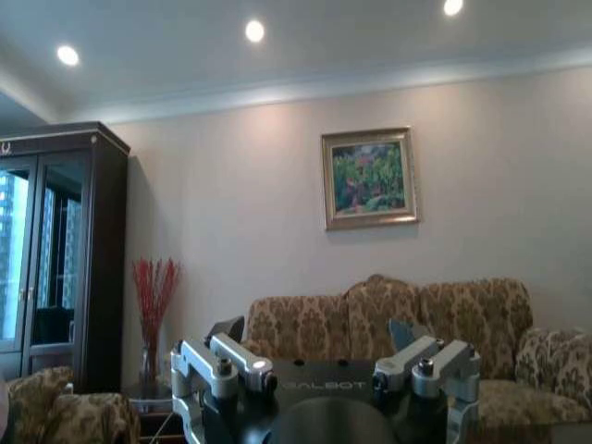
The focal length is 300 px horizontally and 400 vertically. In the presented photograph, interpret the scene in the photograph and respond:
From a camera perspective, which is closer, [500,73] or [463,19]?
[463,19]

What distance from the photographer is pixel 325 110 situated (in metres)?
2.83

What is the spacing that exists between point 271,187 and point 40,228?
1.87 m

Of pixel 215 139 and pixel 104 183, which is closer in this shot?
pixel 104 183

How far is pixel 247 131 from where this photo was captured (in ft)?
9.33

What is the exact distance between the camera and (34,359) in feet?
7.23

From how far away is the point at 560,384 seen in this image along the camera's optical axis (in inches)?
65.10

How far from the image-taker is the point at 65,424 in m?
1.11

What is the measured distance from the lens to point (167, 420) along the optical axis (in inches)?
64.57

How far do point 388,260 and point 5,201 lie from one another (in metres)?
3.21

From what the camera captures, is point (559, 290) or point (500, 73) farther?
point (500, 73)

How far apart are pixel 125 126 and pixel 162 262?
1125 mm

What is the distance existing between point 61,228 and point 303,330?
6.668 ft

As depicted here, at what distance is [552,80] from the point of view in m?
2.73

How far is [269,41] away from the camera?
2.51m

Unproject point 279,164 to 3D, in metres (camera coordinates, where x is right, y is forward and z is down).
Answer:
(-0.177, 2.772, -0.434)

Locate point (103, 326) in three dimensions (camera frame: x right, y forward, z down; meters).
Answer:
(-1.570, 2.381, 0.603)

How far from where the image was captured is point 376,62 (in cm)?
277.9

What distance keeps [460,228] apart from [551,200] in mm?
808

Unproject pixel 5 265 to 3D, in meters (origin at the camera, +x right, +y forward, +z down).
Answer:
(-2.316, 2.345, 0.233)

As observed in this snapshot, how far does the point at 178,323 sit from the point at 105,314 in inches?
21.95
